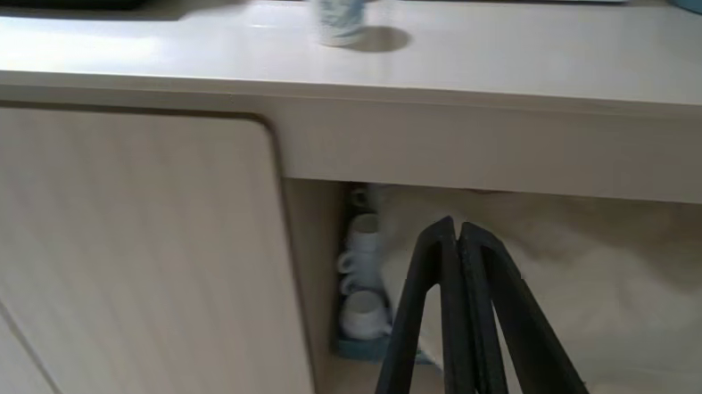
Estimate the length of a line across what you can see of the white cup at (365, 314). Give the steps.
Real size ≈ 7.3 cm
Endpoints: (365, 291), (365, 340)
Apparent size = 340 - 291 = 49 px
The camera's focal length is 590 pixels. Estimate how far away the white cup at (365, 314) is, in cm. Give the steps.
Distance = focal length * real size / apparent size = 590 * 7.3 / 49 = 87.9 cm
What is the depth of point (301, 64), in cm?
54.0
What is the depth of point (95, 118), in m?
0.545
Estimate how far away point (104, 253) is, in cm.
66.3
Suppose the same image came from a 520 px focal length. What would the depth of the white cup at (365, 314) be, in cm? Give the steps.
Distance = focal length * real size / apparent size = 520 * 7.3 / 49 = 77.5 cm
